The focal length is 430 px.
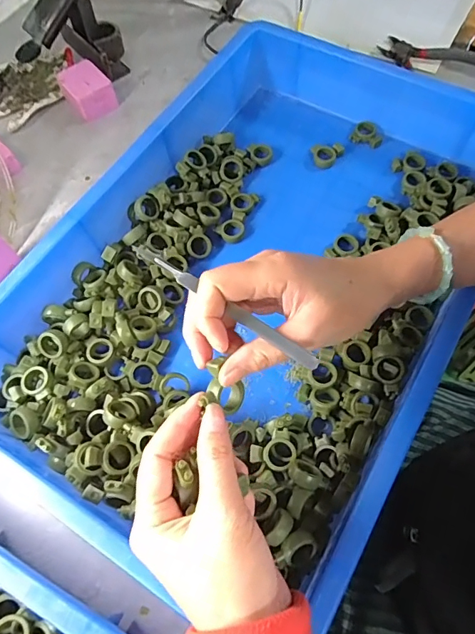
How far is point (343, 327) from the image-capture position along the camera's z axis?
27.6 cm

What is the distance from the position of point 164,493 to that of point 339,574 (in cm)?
13.3

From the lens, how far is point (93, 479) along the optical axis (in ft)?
1.12

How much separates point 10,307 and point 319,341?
0.30 m

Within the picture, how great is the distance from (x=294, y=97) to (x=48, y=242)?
376 millimetres

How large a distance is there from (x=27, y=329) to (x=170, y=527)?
0.28 metres

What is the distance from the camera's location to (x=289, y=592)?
238mm

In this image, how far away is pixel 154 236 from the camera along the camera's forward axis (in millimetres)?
470

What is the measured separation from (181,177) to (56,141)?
0.22 m

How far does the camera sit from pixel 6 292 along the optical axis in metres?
0.40

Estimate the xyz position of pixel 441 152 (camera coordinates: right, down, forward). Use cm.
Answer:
(25.1, -20.0, 52.4)

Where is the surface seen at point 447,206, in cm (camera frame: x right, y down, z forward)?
(22.4, -11.6, 45.2)

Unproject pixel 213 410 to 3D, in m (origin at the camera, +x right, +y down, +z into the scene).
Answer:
(-0.014, 0.058, 0.263)

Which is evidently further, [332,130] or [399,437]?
[332,130]

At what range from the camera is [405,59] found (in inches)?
24.78

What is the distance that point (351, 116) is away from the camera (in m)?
0.56

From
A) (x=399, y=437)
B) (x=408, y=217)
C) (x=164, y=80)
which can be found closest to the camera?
(x=399, y=437)

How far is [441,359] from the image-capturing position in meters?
0.34

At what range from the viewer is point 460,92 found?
46.9 centimetres

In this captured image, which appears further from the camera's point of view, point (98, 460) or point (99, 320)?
point (99, 320)

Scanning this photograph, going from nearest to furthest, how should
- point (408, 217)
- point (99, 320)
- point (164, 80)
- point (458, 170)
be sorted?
1. point (99, 320)
2. point (408, 217)
3. point (458, 170)
4. point (164, 80)

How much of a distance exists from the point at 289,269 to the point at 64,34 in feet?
2.26

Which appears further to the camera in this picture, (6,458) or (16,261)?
(16,261)
